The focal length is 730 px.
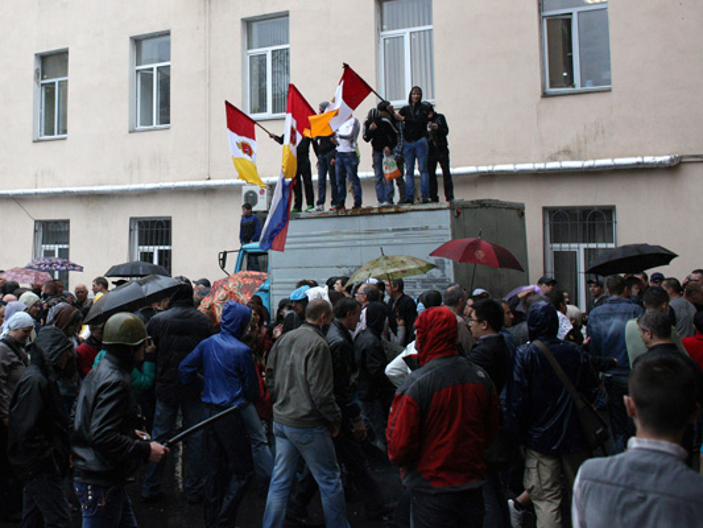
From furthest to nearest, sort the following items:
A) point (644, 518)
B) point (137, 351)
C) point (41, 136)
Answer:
1. point (41, 136)
2. point (137, 351)
3. point (644, 518)

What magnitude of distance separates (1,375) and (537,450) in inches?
171

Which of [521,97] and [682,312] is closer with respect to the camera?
[682,312]

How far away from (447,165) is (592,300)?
3449 mm

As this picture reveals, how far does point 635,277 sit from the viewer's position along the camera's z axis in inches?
359

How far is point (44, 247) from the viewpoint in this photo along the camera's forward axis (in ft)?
60.0

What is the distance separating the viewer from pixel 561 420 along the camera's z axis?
4.83 meters

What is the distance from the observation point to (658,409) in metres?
2.39

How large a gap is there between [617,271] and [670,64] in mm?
4526

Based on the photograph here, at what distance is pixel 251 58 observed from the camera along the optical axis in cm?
1603

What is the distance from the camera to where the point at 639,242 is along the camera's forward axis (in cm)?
1191

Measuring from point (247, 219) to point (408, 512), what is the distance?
360 inches

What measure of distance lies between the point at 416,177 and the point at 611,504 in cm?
1150

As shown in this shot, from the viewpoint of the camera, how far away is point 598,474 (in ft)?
7.83

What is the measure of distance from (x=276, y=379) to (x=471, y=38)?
9.67 meters

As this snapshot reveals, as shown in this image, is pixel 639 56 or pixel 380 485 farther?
pixel 639 56

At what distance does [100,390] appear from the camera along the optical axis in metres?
4.38

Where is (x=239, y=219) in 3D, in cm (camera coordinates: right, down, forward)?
(-241, -95, 1565)

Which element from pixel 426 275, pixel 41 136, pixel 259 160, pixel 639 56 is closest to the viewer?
pixel 426 275

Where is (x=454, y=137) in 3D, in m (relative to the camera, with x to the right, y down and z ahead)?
(1.91, -2.34, 13.45)

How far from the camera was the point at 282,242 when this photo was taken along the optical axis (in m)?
10.2

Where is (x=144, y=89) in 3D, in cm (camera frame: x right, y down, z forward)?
(-490, -414, 1730)

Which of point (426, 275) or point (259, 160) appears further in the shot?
point (259, 160)
